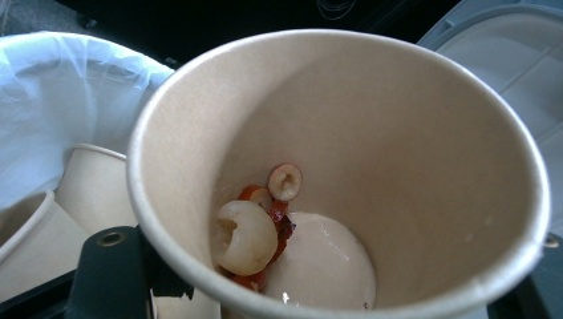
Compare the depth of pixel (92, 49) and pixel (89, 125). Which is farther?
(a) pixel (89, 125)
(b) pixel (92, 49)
a
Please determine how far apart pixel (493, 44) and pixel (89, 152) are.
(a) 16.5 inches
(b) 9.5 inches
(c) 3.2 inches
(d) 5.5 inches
b
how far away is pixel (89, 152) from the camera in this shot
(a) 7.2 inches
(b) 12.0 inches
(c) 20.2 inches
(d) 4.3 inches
a
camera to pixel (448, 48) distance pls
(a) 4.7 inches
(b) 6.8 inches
b
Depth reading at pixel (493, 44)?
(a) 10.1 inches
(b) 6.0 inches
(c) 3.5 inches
b
